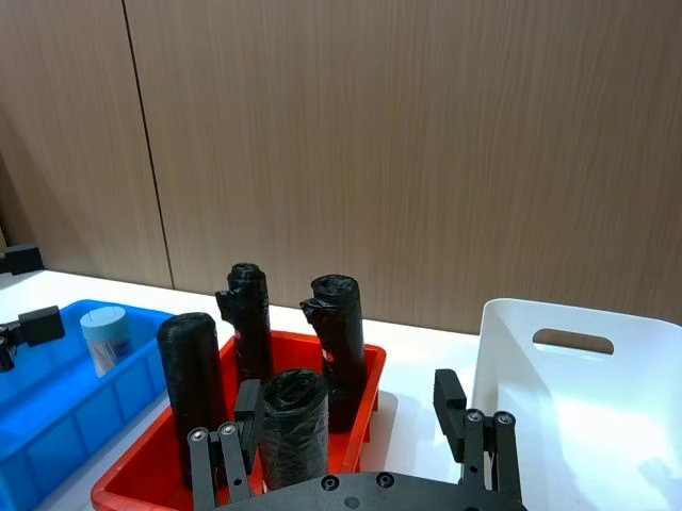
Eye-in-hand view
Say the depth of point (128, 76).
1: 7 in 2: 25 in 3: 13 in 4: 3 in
2: 25 in
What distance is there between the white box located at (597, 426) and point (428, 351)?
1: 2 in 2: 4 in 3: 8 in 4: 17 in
3: 8 in
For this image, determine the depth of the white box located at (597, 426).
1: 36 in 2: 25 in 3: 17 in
3: 17 in
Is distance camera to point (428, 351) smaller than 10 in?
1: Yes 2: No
2: No
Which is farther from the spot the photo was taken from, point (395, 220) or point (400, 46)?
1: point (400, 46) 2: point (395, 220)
2: point (395, 220)
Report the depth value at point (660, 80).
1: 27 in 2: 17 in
2: 17 in
